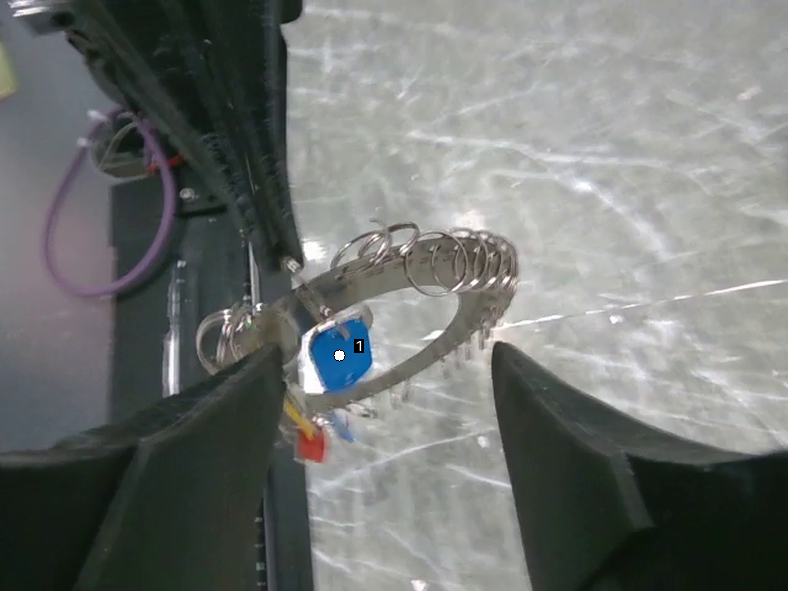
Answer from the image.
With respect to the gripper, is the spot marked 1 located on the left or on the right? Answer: left
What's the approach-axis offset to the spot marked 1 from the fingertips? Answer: ~0.5 centimeters
